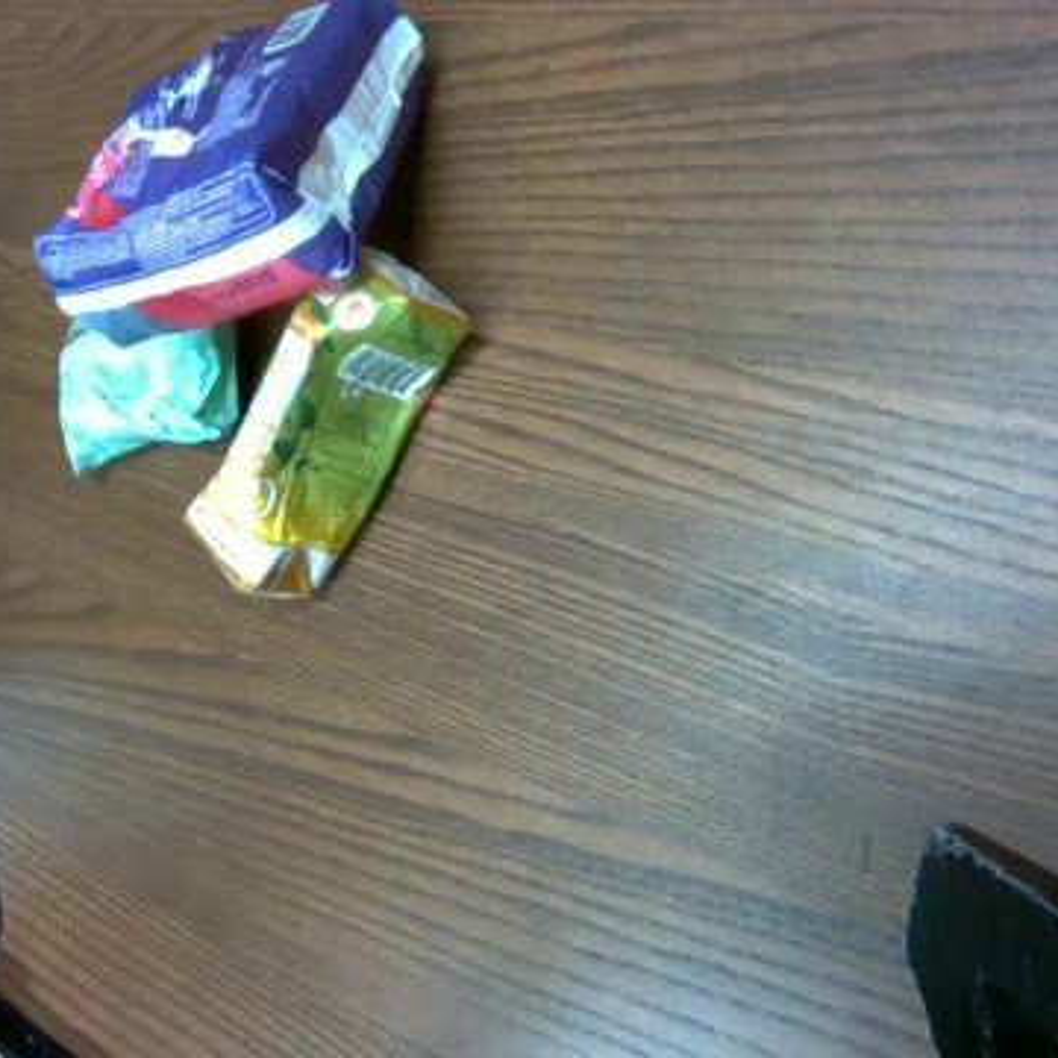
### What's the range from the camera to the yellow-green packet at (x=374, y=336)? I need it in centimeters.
34.1

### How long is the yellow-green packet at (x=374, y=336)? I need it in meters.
0.134

